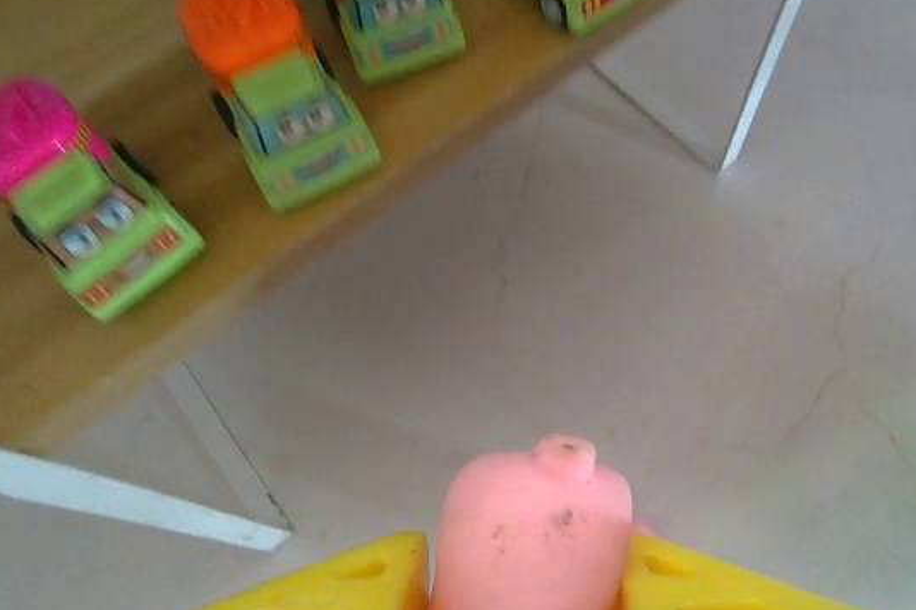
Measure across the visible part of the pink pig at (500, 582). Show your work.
Real size ~ 2.1 cm
Opposite edges: (435, 579), (618, 589)
Size in pixels = sqrt((618 - 435)**2 + (589 - 579)**2) = 183 px
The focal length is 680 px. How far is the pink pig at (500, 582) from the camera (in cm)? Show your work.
Distance = focal length * real size / size in pixels = 680 * 2.1 / 183 = 7.8 cm
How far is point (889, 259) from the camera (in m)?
0.326
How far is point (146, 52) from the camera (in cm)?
19.3
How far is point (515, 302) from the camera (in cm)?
33.0
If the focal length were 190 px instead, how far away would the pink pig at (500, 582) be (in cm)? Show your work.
Distance = focal length * real size / size in pixels = 190 * 2.1 / 183 = 2.2 cm
